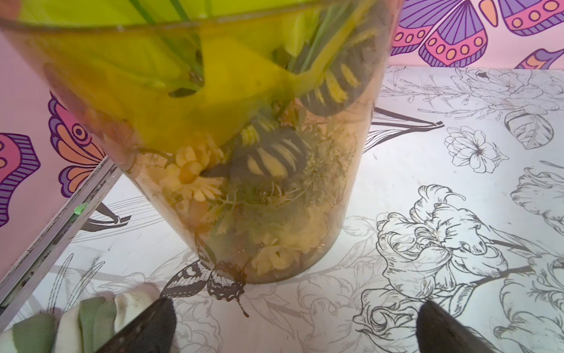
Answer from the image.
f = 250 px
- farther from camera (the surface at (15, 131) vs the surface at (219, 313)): surface at (15, 131)
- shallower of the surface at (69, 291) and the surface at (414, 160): surface at (69, 291)
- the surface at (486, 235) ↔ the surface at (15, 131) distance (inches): 17.1
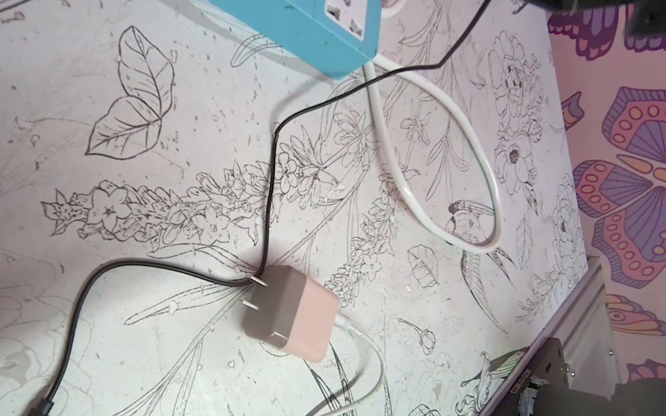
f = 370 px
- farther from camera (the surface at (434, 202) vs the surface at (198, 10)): surface at (434, 202)
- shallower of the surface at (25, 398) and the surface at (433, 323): surface at (25, 398)
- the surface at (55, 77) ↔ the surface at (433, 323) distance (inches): 12.2
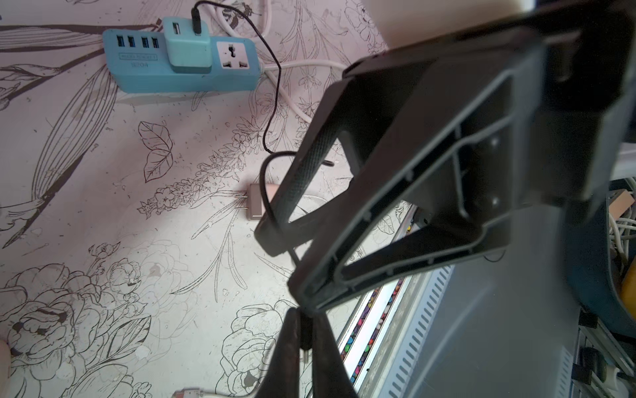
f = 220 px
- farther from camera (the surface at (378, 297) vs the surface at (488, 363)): surface at (488, 363)
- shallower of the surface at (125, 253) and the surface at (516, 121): surface at (516, 121)
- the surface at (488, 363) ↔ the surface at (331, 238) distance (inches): 20.5
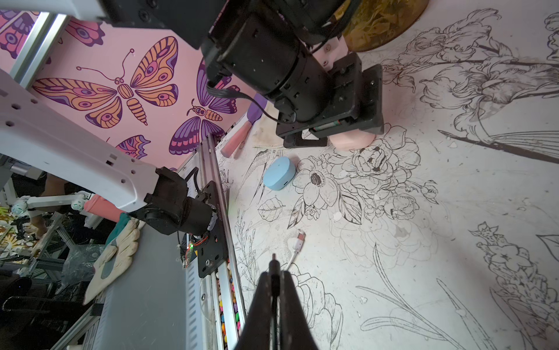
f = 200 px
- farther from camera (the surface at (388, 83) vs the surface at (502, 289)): surface at (388, 83)
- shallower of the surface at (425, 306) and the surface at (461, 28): surface at (425, 306)
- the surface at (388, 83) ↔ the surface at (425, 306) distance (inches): 10.5
